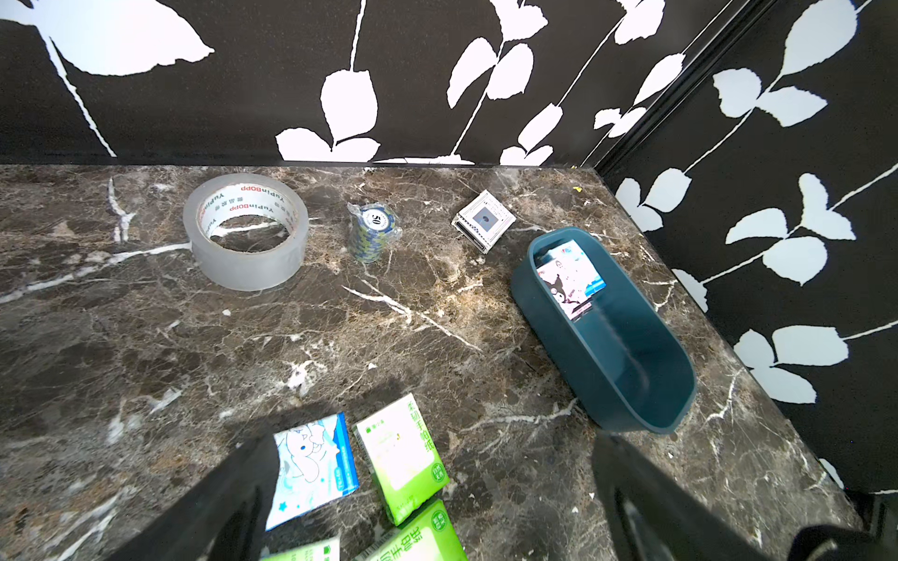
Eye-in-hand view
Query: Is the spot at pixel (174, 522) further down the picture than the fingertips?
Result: Yes.
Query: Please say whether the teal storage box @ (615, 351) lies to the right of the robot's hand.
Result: Yes.
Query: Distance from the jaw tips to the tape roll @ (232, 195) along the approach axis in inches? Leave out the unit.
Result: 9.5
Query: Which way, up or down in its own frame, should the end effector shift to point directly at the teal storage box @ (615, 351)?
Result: down
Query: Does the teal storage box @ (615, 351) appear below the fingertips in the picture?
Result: No.
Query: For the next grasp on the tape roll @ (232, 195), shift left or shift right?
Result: left
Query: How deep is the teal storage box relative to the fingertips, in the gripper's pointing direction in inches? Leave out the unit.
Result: 11.6
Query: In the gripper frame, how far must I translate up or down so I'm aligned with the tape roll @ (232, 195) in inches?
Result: up 0.5
